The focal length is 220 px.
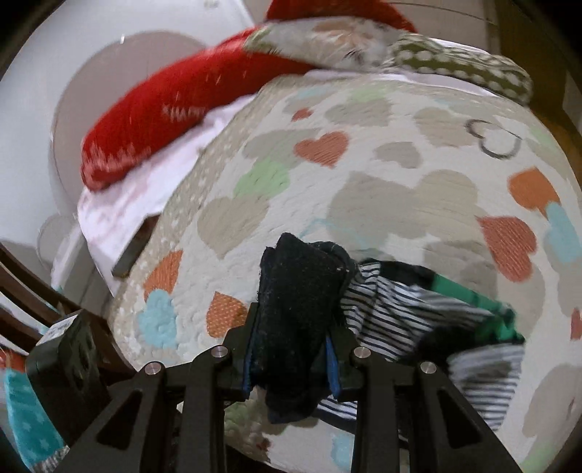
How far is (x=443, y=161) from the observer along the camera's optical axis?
9.47 inches

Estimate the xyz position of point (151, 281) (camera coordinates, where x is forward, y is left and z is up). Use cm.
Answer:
(30.9, 21.9, -4.9)

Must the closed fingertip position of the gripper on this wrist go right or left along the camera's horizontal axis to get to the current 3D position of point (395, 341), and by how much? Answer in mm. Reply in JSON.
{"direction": "right", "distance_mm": 91}

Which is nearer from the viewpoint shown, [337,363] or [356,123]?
[337,363]

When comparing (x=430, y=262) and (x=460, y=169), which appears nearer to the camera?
(x=430, y=262)

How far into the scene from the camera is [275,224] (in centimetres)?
28.7

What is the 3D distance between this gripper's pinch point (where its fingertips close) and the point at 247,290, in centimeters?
13.4

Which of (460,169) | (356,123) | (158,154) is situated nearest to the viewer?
(460,169)

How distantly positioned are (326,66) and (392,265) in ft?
2.06

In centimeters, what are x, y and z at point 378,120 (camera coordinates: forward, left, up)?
(31.9, -15.8, 22.6)

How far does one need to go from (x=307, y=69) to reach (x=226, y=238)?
1.961 ft

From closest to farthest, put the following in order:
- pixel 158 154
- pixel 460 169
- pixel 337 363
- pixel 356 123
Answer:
pixel 337 363, pixel 460 169, pixel 356 123, pixel 158 154

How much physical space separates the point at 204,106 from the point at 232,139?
0.889 ft

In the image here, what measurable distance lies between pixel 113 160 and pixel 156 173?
245 millimetres

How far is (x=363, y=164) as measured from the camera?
28.5 centimetres

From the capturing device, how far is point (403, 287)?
6.87 inches

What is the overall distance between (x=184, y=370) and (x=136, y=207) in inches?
23.01

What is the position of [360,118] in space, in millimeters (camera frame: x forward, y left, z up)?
(335, -131, 236)

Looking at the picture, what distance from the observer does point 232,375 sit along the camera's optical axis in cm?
6.8

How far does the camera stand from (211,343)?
237 millimetres

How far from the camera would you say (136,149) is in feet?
1.87

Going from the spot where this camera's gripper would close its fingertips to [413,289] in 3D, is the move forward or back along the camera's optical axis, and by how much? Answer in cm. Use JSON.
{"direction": "forward", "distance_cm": 4.0}

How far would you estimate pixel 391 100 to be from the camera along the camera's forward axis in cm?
33.5

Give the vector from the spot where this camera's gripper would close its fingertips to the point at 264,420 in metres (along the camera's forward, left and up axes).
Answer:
(0.053, 0.025, -0.140)

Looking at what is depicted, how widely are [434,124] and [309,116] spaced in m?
0.24

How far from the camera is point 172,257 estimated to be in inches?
12.84

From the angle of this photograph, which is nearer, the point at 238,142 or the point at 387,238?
the point at 387,238
